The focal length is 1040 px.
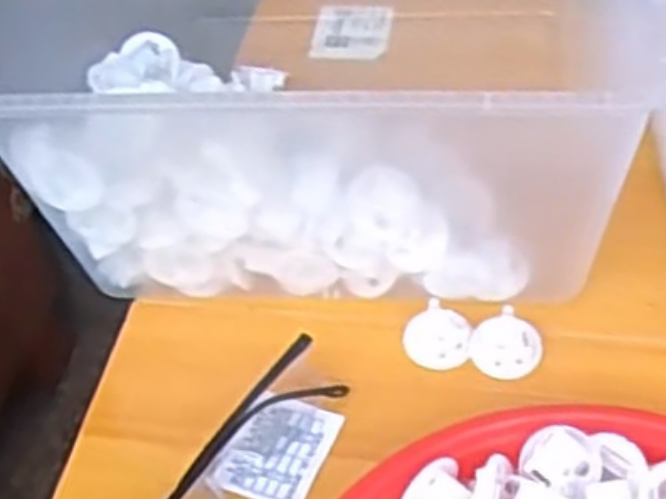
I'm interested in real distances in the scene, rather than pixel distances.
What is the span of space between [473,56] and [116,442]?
12.74 inches

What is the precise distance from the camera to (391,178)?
46.8 centimetres

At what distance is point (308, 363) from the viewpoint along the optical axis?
18.87 inches

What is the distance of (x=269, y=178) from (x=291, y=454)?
4.76 inches

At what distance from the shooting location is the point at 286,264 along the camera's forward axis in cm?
49.7

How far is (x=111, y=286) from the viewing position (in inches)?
20.62

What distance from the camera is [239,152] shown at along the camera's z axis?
460 millimetres

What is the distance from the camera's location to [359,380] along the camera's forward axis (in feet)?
1.569

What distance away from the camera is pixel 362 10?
0.686m

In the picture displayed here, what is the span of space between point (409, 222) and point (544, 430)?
4.34 inches

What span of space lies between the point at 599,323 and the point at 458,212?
8.9 centimetres

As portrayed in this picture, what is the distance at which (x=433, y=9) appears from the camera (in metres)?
0.680

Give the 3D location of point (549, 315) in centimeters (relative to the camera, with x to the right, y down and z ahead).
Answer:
(10.3, 3.1, 49.1)

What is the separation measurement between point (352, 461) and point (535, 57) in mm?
298

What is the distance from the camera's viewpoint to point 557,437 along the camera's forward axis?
1.357ft

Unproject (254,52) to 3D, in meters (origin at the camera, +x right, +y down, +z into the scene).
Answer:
(-0.049, -0.124, 0.663)

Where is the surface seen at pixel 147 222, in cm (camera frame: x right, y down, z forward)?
(-8.5, -1.2, 48.3)
